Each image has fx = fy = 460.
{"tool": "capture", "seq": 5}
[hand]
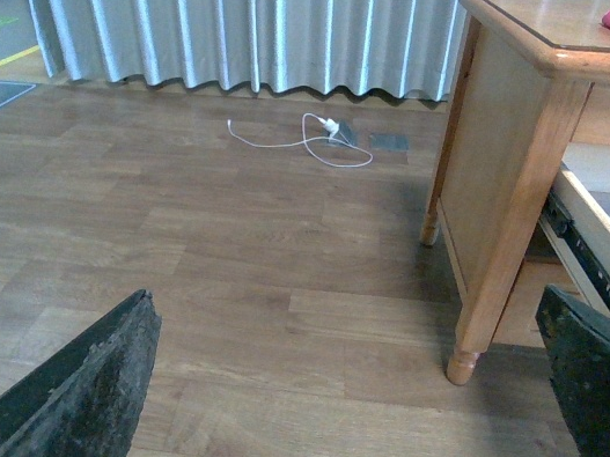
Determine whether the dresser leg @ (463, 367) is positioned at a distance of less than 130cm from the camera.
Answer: yes
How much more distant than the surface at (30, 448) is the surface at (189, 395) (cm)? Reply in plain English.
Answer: It's 64.5cm deeper.
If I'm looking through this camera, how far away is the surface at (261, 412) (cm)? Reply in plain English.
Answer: It's 69.1cm away.
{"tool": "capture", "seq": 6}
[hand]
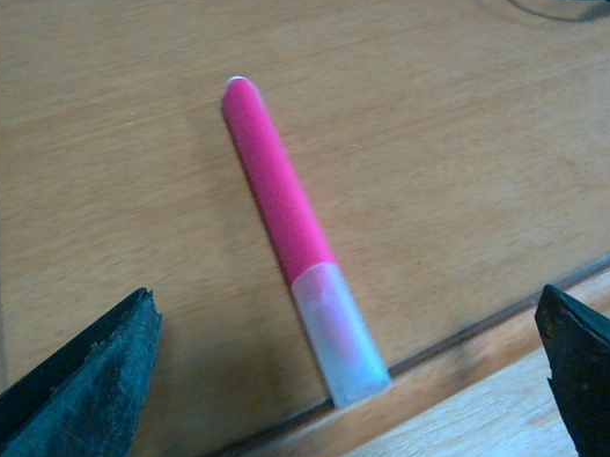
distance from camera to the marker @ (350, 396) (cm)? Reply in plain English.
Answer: The depth is 11.5cm.
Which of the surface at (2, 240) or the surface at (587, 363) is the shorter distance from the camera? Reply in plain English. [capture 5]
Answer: The surface at (587, 363), by the look of it.
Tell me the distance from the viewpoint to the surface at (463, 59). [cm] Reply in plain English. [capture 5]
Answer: About 77.4cm.
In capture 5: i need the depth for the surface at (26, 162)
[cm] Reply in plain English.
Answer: Its depth is about 130.0cm.
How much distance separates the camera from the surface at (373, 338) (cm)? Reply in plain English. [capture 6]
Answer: It's 13.2cm away.
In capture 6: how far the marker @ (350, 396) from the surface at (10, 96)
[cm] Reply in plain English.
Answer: About 19.1cm, straight-line.
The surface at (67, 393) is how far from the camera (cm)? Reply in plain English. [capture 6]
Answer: About 7.1cm from the camera.
